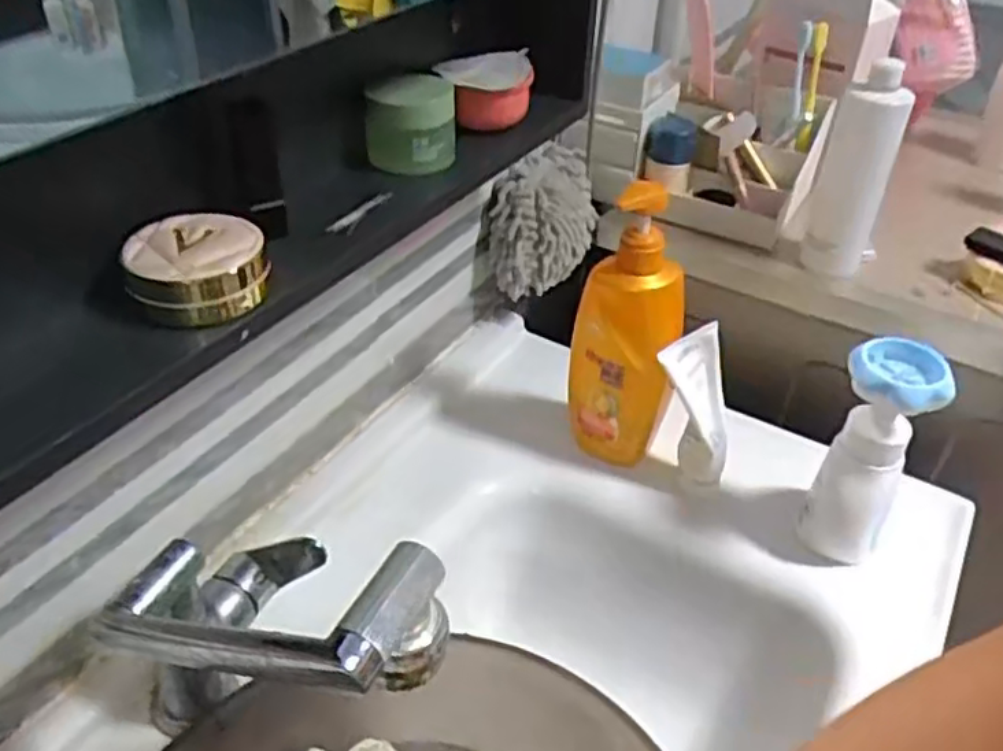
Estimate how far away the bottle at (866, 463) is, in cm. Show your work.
Edges: (913, 340), (839, 563)
Actual span ~ 18.6 cm
Span in pixels = sqrt((913 - 839)**2 + (563 - 340)**2) = 235 px
Focal length ~ 830 px
Depth = focal length * actual span / span in pixels = 830 * 18.6 / 235 = 65.7 cm
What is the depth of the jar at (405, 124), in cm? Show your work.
Edges: (410, 73), (410, 175)
Actual span ~ 7.3 cm
Span in pixels = 175 - 73 = 102 px
Depth = focal length * actual span / span in pixels = 830 * 7.3 / 102 = 59.4 cm
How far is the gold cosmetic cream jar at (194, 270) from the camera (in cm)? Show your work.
Edges: (120, 264), (271, 264)
Actual span ~ 8.2 cm
Span in pixels = 271 - 120 = 151 px
Depth = focal length * actual span / span in pixels = 830 * 8.2 / 151 = 45.1 cm
